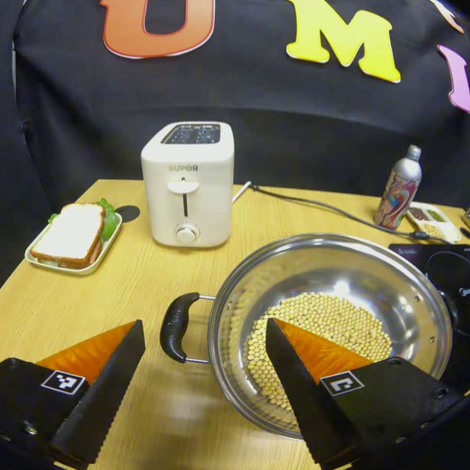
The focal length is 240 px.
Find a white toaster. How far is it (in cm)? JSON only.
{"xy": [188, 152], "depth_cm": 26.8}
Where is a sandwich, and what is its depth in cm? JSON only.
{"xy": [67, 246], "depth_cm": 28.6}
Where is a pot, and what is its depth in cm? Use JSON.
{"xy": [310, 263], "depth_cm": 26.1}
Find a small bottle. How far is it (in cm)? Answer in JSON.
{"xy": [408, 174], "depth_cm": 31.1}
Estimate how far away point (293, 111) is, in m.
0.500
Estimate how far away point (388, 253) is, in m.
0.230
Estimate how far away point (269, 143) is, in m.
0.551
